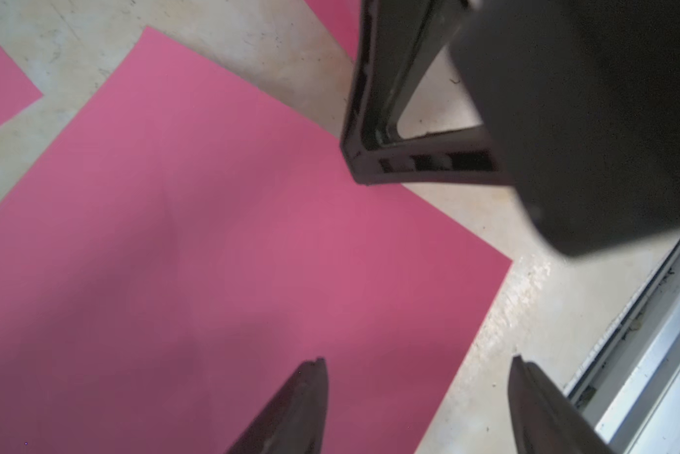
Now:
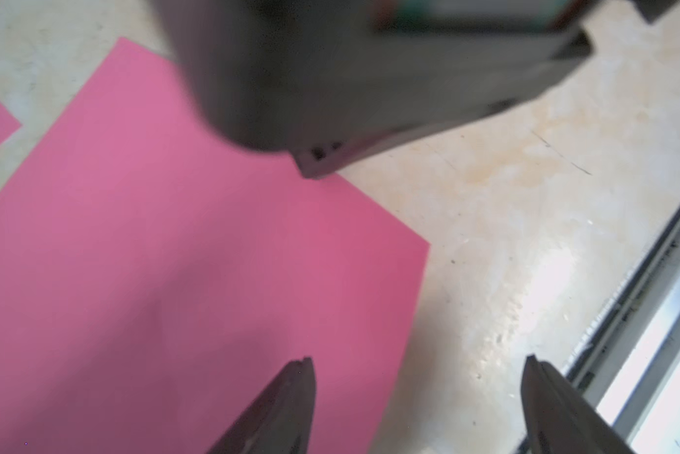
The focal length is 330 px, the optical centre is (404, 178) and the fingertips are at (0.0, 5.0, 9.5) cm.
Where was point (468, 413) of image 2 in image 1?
[482, 419]
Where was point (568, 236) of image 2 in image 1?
[582, 257]
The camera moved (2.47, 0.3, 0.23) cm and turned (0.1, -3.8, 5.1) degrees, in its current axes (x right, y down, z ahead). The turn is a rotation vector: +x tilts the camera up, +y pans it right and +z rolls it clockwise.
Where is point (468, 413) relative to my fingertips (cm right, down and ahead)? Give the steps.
Match in image 1: (482, 419)
Lens distortion: small
Without the rotation = (482, 419) rotated by (-0.1, 3.8, -5.1) degrees = (527, 416)
Shift in x = 527 - 468 = 59 px
Pixels from centre = 527 - 404 = 123 px
Depth = (focal length * move right - pixels from centre * move ahead) / shift = (330 * 2.47 - 123 * 0.23) / 59 = (815.1 - 28.29) / 59 = 786.81 / 59 = 13.3 cm
Right of the camera: about 2.6 cm
Down from the camera: about 8.9 cm
From the fingertips = (right, down, depth) - fingertips = (2.6, 8.9, 13.3) - (0.0, 5.0, 9.5) = (2.6, 3.9, 3.8) cm
Would closing now pinch that exact spot? no
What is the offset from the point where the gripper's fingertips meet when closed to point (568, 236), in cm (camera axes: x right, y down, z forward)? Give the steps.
Match in image 1: (582, 257)
Lens distortion: small
Without the rotation = (582, 257) rotated by (-0.1, 3.8, -5.1) degrees = (618, 243)
Shift in x = 618 - 568 = 50 px
Pixels from centre = 618 - 404 = 214 px
Depth = (focal length * move right - pixels from centre * move ahead) / shift = (330 * 2.47 - 214 * 0.23) / 50 = (815.1 - 49.22) / 50 = 765.88 / 50 = 15.3 cm
Right of the camera: about 7.6 cm
Down from the camera: about 2.5 cm
From the fingertips = (right, down, depth) - fingertips = (7.6, 2.5, 15.3) - (0.0, 5.0, 9.5) = (7.6, -2.5, 5.8) cm
Would closing now pinch that exact spot? no
